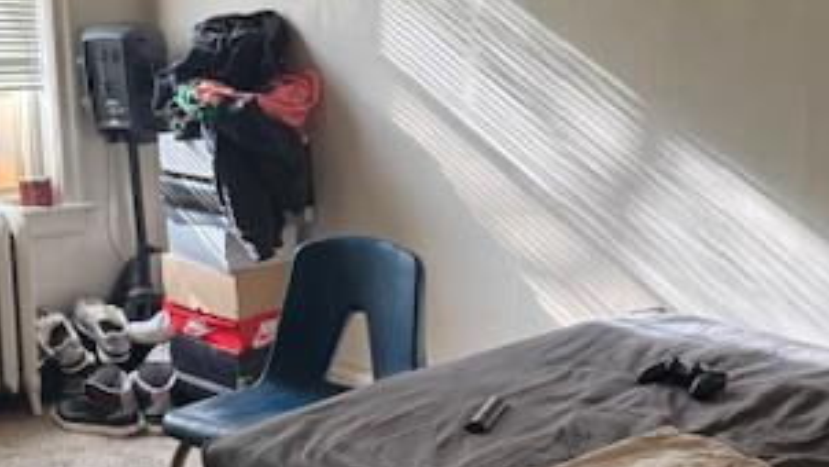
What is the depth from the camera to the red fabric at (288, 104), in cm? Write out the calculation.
Edges: (310, 65), (279, 123)
Real size parallel to the image plane ≈ 21.2 cm
Apparent size = √((310 - 279)² + (123 - 65)²) = 66 px
Focal length ≈ 1220 px
Depth = focal length · real size / apparent size = 1220 · 21.2 / 66 = 391.9 cm
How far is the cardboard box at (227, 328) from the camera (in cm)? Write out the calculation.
Edges: (162, 315), (277, 324)
Real size parallel to the image plane ≈ 37.6 cm
Apparent size = √((277 - 162)² + (324 - 315)²) = 115 px
Depth = focal length · real size / apparent size = 1220 · 37.6 / 115 = 398.9 cm
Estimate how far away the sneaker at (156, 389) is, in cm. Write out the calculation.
Edges: (150, 359), (152, 429)
Real size parallel to the image plane ≈ 23.3 cm
Apparent size = √((152 - 150)² + (429 - 359)²) = 70 px
Depth = focal length · real size / apparent size = 1220 · 23.3 / 70 = 406.1 cm
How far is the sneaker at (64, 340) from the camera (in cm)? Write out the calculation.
Edges: (63, 313), (63, 374)
Real size parallel to the image plane ≈ 21.4 cm
Apparent size = 374 - 313 = 61 px
Depth = focal length · real size / apparent size = 1220 · 21.4 / 61 = 428.0 cm
